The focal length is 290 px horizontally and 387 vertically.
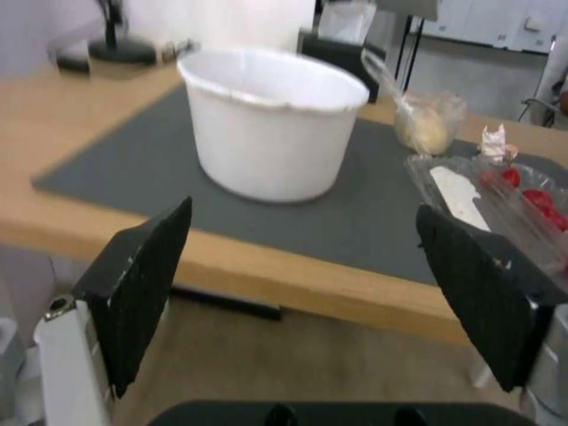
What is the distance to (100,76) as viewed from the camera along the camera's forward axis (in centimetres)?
57.8

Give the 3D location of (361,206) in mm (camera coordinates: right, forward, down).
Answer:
(97, 355, -8)

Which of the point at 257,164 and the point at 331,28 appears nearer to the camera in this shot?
the point at 257,164

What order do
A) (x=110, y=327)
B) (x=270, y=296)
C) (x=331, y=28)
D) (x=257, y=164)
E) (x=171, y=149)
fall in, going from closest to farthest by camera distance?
(x=110, y=327)
(x=270, y=296)
(x=257, y=164)
(x=171, y=149)
(x=331, y=28)

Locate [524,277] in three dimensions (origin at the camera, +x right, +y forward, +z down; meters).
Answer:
(0.067, 0.079, 0.013)

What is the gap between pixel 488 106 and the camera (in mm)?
2828

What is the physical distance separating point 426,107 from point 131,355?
1.716 ft

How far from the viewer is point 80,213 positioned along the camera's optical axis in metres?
0.285

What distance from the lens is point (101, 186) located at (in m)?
0.316

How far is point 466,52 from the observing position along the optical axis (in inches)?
105.52

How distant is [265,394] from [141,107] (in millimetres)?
709

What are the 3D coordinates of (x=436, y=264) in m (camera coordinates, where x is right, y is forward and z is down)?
(0.060, 0.112, 0.014)

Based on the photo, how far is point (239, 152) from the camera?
0.980 ft

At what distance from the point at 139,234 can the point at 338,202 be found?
0.289 m

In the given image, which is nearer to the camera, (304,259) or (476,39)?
(304,259)

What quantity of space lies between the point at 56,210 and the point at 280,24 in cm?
68.2

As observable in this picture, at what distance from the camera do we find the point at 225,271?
10.00 inches

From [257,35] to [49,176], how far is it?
24.91 inches

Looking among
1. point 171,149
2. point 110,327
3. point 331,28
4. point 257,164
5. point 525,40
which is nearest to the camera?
point 110,327

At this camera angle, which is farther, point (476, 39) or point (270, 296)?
point (476, 39)

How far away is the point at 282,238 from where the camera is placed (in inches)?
11.49

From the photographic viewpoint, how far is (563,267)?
12.28 inches

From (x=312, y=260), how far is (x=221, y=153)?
129 millimetres
